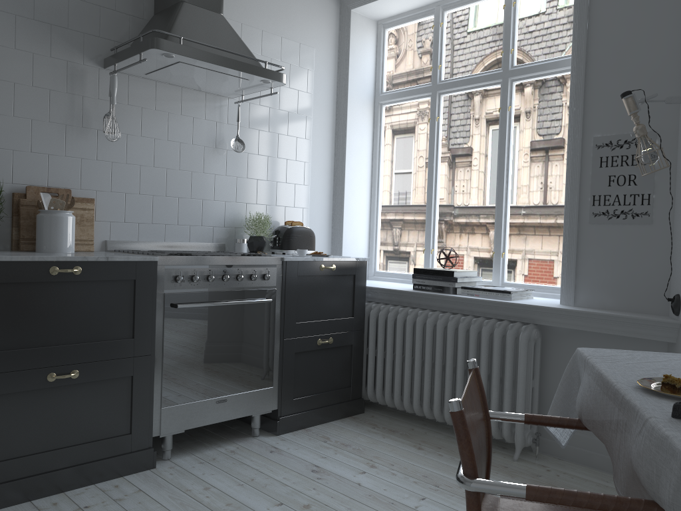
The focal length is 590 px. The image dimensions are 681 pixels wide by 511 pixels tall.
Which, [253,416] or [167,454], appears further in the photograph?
[253,416]

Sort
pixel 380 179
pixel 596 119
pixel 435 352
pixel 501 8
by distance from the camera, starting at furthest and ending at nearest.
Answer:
pixel 380 179 → pixel 501 8 → pixel 435 352 → pixel 596 119

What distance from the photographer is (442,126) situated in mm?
4234

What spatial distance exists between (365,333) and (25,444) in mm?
2121

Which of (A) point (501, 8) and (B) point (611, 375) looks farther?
(A) point (501, 8)

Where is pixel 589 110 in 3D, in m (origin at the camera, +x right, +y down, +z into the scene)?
(1.32, -0.77, 3.13)

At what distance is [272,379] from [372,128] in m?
2.23

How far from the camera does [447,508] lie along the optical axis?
8.39 feet

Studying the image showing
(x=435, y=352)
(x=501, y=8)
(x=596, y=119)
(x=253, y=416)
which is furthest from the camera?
(x=501, y=8)

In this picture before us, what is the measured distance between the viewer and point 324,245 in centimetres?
446

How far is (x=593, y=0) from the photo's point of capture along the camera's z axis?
312 cm

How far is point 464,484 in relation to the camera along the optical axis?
116cm

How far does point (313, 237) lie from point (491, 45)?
1757mm

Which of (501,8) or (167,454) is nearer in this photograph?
(167,454)

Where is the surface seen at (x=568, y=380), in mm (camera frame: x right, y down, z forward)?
(705, 388, 1825)

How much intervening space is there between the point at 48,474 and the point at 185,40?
217 centimetres

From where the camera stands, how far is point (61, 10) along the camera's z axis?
3.07 m

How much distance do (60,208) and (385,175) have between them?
2.48 meters

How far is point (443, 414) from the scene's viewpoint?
3.56 metres

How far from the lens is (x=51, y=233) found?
284 centimetres

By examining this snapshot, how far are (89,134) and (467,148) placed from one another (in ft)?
7.92

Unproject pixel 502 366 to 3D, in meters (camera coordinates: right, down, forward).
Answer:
(0.91, 0.62, 3.30)

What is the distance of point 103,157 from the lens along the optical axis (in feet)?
10.7
